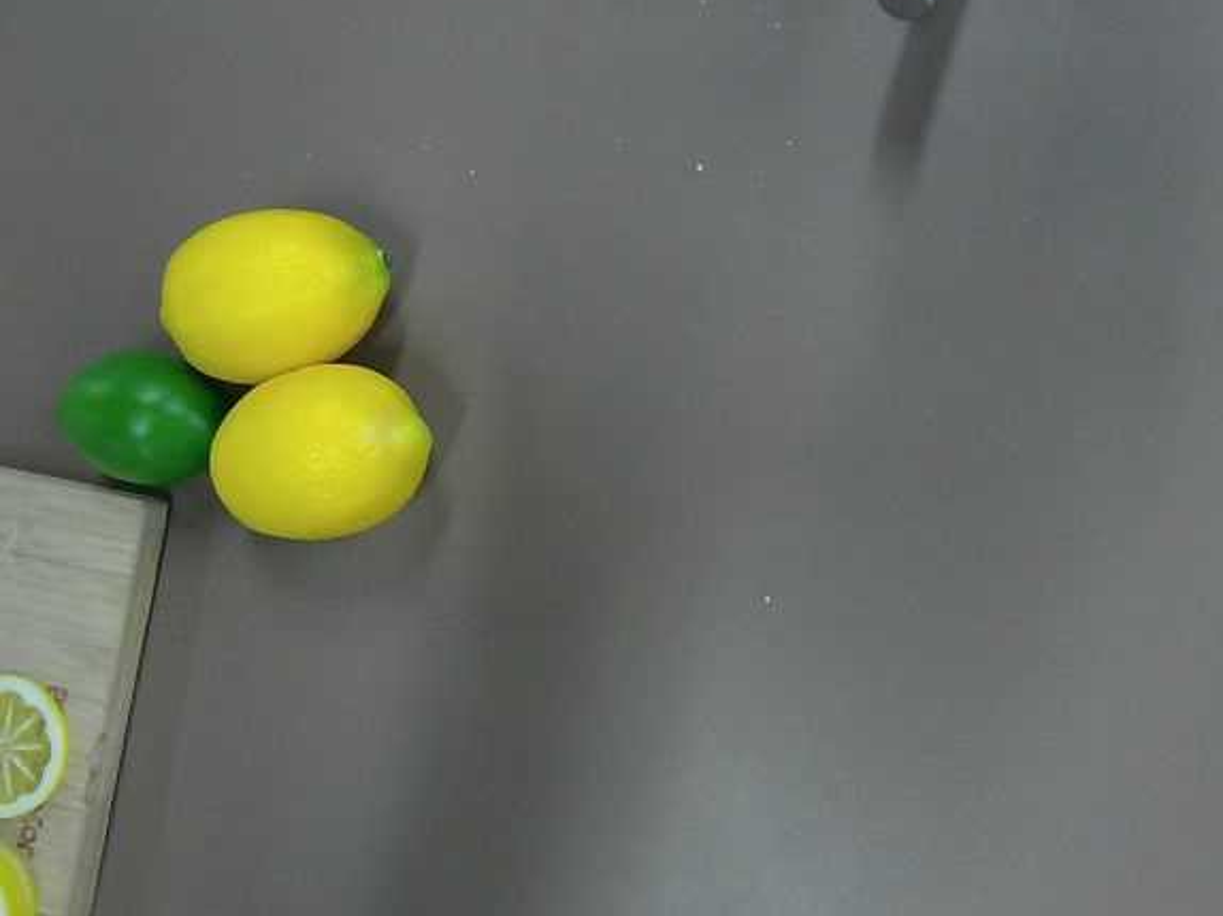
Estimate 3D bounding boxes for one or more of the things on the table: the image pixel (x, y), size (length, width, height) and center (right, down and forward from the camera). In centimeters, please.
- yellow lemon: [337, 450]; [7.7, 6.3, 6.1]; [-10.5, -0.1, 39.4] cm
- yellow lemon: [252, 297]; [8.0, 6.1, 5.9]; [-12.6, -6.3, 40.5] cm

